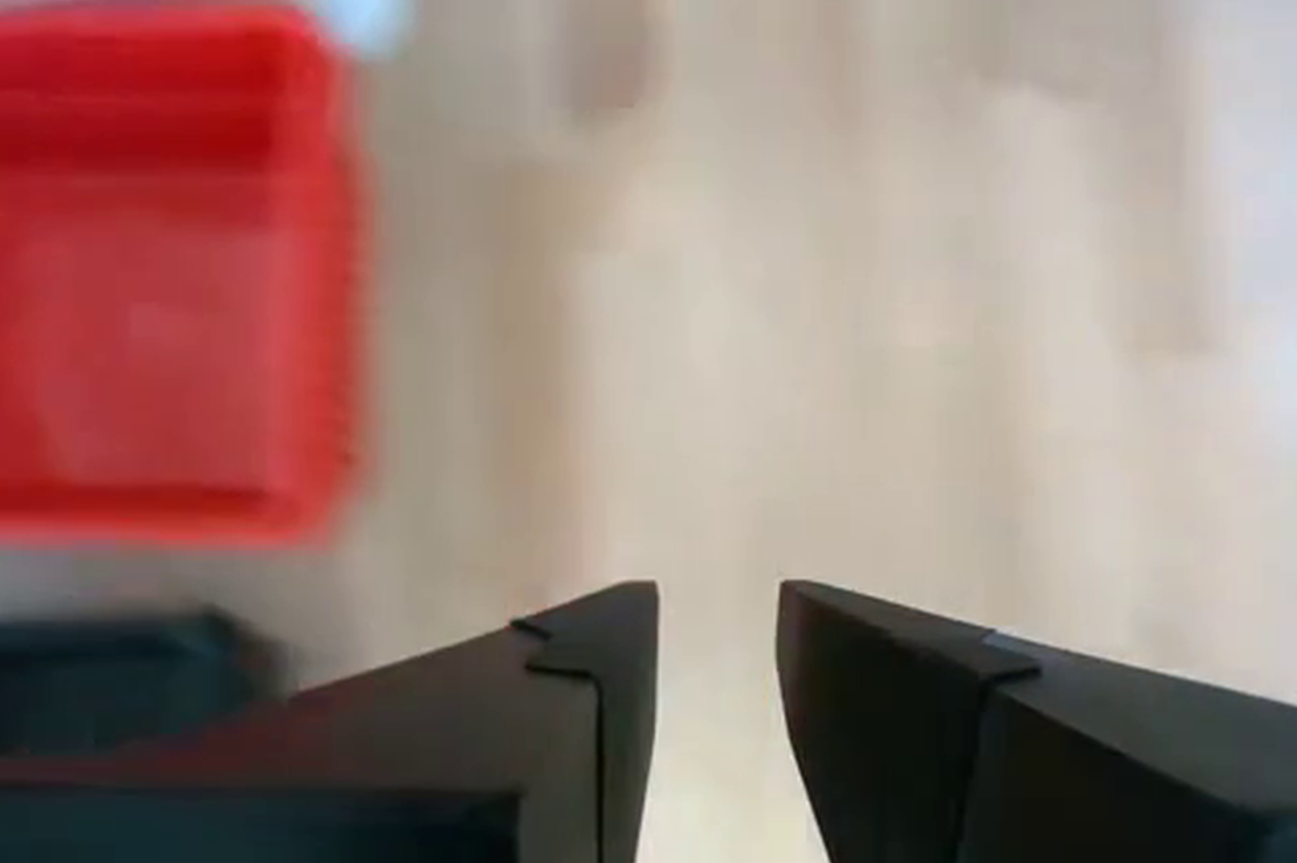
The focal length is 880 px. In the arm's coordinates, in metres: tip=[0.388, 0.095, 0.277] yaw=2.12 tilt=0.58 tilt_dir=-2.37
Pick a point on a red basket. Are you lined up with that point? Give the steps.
Red basket: pixel (68, 219)
Spot straight below the gripper: (760, 656)
Error right in the picture ~ -0.311 m
Error up in the picture ~ 0.199 m
Picture right, in the arm's axes = (cos(yaw), sin(yaw)) = (cos(2.12), sin(2.12)) = (-0.522, 0.853)
Picture up, in the arm's axes = (-sin(yaw), cos(yaw)) = (-0.853, -0.522)
Move = error right * picture right + error up * picture up = -0.311 * (-0.522, 0.853) + 0.199 * (-0.853, -0.522) = (-0.007, -0.369) m
Target = tip + move = (0.388, 0.095) + (-0.007, -0.369) = (0.381, -0.274) m
Distance to move = sqrt((-0.007)**2 + (-0.369)**2) = 0.369 m
Lined up (within 0.02 m)? 0.369 >= 0.02, so no
